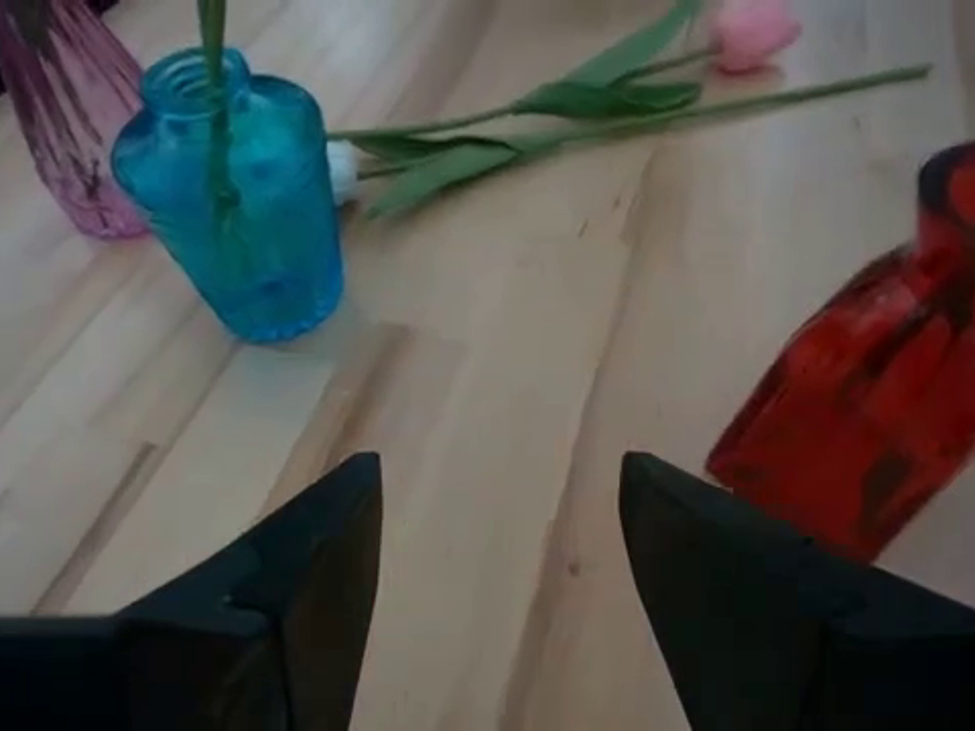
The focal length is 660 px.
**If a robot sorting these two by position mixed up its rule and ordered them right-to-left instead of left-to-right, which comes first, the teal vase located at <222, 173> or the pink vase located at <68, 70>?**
the teal vase

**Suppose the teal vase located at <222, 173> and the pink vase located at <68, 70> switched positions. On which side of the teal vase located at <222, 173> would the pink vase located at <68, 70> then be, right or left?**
right

